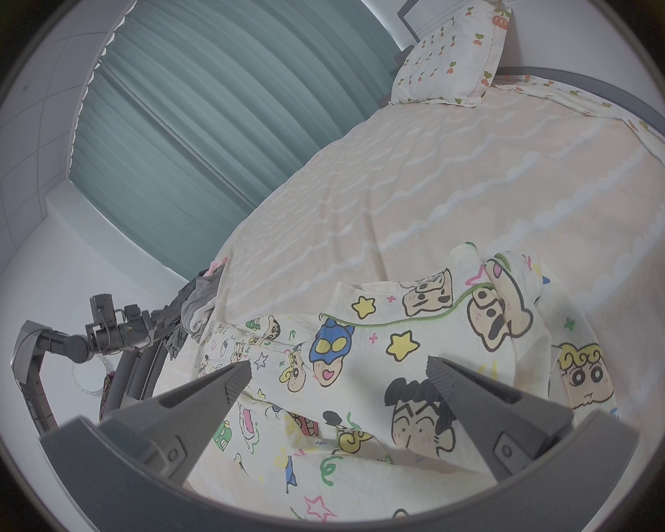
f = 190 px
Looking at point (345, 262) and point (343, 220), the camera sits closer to point (345, 262).
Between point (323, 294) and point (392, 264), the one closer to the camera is point (392, 264).
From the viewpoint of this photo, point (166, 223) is 161.9 centimeters away.
